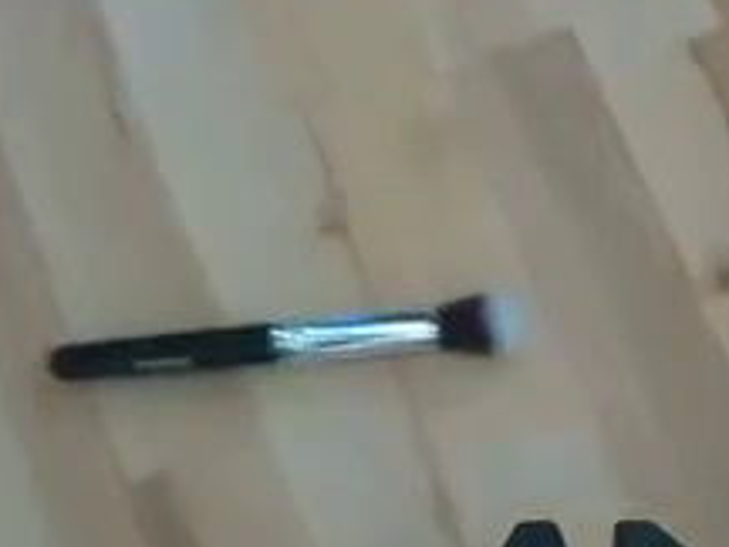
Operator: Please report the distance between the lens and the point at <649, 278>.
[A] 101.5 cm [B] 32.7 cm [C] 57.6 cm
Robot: B
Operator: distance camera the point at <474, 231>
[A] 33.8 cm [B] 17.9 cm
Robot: A
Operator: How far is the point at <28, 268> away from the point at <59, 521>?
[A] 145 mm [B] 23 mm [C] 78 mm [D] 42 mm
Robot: C
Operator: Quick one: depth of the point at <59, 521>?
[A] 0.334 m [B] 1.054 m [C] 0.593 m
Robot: A
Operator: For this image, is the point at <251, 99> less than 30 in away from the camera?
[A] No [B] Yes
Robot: B
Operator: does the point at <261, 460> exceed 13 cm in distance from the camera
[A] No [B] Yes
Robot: B
